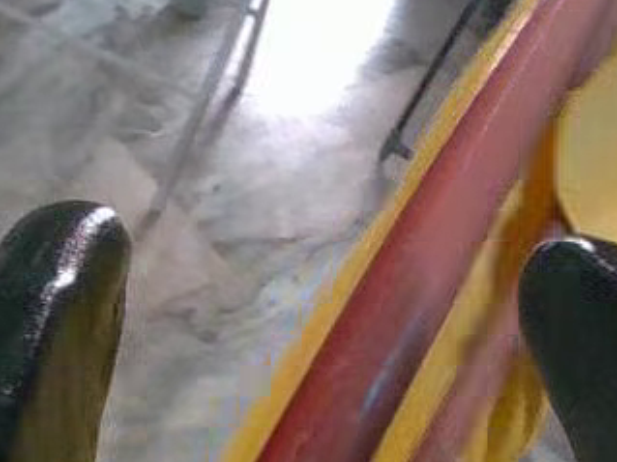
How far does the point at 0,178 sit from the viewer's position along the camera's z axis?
3.513ft

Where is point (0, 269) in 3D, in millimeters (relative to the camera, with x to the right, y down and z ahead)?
(-31, 4, 78)

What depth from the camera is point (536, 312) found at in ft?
0.343

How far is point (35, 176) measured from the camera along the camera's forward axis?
1099 millimetres

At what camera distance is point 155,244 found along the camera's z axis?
1118 mm

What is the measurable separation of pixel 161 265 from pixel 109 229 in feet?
3.362

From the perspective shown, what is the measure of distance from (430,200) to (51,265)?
0.045 m

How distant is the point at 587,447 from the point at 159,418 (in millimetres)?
915

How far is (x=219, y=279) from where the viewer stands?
3.714 feet

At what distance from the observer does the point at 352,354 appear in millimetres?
92

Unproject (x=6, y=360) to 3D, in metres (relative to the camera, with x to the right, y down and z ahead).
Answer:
(-0.025, 0.011, 0.065)

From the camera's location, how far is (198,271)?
44.22 inches

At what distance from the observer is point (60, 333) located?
73mm

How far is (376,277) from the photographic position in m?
0.095

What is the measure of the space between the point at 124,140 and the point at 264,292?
0.334 m

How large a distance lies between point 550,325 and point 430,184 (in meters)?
0.024

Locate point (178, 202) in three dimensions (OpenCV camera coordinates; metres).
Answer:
(-0.200, -0.045, 1.193)

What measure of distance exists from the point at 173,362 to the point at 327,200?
456mm
